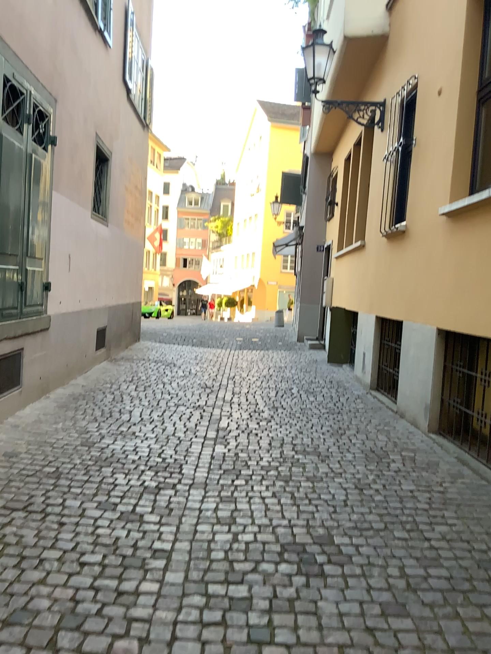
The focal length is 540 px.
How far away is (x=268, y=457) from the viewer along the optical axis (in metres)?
4.10

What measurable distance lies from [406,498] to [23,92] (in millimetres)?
4372

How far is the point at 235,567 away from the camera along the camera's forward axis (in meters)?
2.50

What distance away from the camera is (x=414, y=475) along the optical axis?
12.5ft

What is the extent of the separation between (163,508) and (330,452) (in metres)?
1.60

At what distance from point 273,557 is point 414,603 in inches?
26.1

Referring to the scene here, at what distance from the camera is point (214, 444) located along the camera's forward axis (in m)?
4.37

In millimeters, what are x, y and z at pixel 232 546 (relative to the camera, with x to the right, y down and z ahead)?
(-59, 1129, 2695)

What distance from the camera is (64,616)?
81.1 inches

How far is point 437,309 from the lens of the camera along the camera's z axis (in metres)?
4.89

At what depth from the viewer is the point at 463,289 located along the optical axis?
4586 mm

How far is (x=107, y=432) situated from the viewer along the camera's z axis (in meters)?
4.47

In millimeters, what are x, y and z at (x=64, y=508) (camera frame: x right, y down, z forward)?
(-1007, 1052, 3021)

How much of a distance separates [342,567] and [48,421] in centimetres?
295

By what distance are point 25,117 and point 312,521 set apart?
13.3 ft

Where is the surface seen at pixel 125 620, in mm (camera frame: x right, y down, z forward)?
(-456, 1152, 2072)

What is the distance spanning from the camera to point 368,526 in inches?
117
